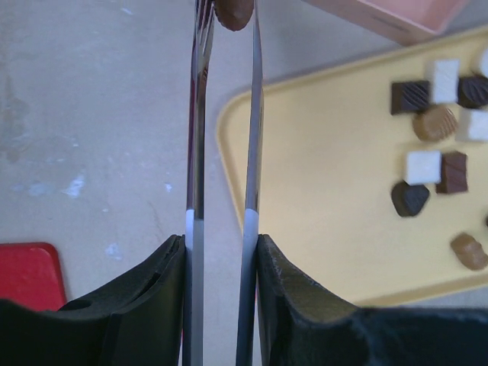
If the screen darkens row by row starting at the bottom, which of the caramel chocolate at <435, 122> or the caramel-brown chocolate at <467, 248> goes dark first? -> the caramel-brown chocolate
If the photo were a map with north at the top, would the caramel-brown chocolate at <467, 248> be north of the caramel chocolate at <435, 122>? -> no
